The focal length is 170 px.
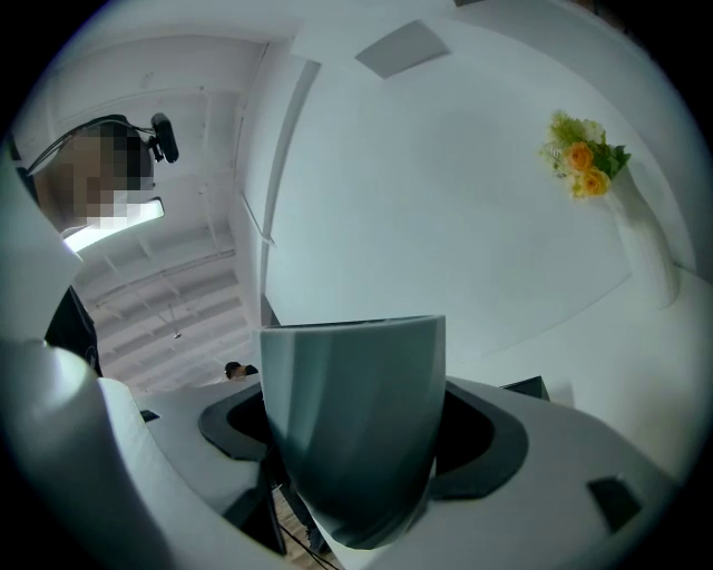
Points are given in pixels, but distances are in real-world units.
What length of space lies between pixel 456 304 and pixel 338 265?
53.3cm

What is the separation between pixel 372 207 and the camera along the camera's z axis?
21.80 inches

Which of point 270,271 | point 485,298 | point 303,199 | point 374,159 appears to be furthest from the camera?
point 270,271

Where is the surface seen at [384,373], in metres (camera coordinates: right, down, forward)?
(0.012, 0.036, 0.065)

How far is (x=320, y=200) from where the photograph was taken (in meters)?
0.726

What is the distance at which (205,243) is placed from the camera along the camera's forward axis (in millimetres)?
2021

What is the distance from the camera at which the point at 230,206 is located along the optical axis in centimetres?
184.2

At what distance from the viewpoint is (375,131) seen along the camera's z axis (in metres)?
0.431

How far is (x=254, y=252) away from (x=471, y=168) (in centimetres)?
184.2

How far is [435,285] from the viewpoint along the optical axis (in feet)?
1.604

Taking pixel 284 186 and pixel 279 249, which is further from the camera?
pixel 279 249

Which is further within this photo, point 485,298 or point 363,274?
point 363,274

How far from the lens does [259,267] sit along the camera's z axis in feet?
5.249

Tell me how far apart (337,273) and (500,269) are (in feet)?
2.154

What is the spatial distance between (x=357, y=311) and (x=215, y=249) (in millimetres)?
2709

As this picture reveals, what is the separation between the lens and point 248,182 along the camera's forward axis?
1.168 meters

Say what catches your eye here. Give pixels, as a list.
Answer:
- cup [354,423]

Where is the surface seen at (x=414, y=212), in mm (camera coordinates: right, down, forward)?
(170, -221, 457)
